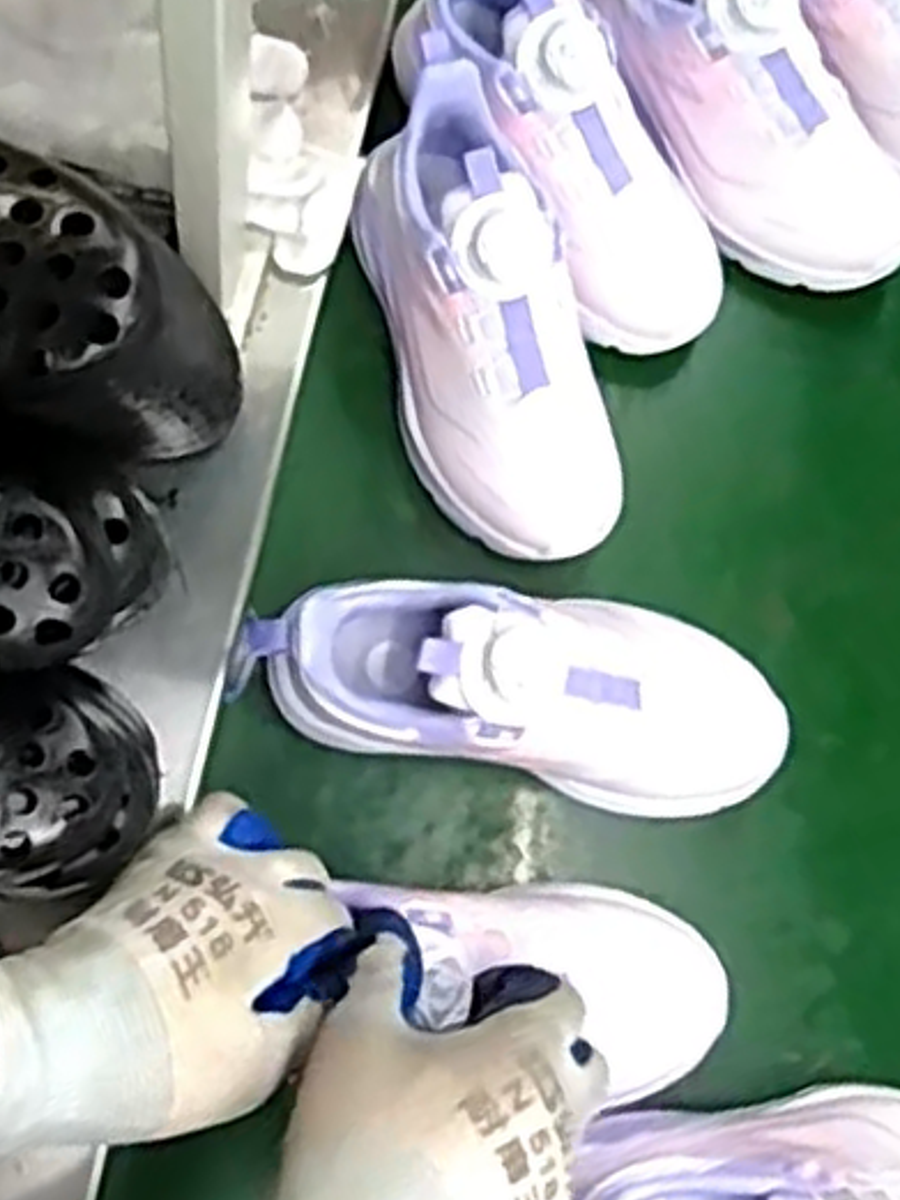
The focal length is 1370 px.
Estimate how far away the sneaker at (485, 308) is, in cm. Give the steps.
Edge pixels: (422, 71), (562, 562)
Real span parallel to the image plane ≈ 22.9 cm
Span in pixels = sqrt((562 - 422)^2 + (562 - 71)^2) = 511 px
Depth = focal length * real span / span in pixels = 1370 * 22.9 / 511 = 61.4 cm
